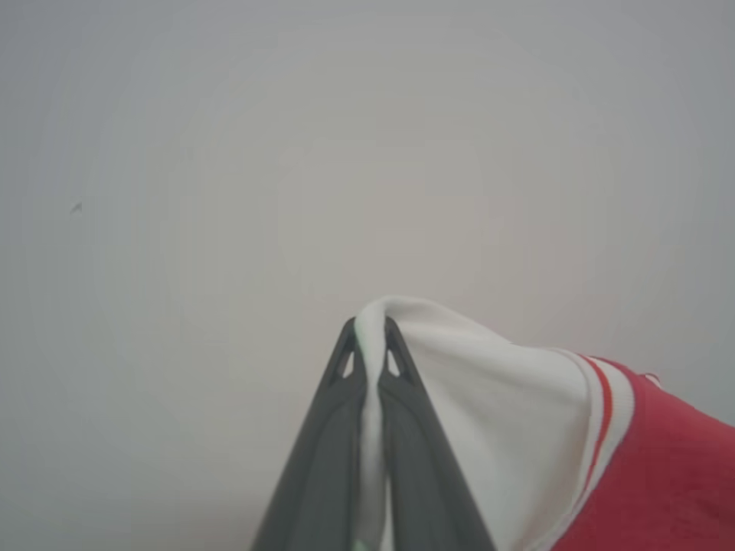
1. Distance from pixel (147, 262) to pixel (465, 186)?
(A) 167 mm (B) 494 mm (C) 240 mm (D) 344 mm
(C)
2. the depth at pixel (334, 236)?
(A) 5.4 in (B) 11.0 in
(B)
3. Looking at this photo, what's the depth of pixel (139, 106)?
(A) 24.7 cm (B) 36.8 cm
(A)
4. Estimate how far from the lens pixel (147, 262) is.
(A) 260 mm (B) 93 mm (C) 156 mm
(A)
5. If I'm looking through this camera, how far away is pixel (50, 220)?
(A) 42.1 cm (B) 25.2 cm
(B)
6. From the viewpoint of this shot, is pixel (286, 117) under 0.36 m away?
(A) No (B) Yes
(B)
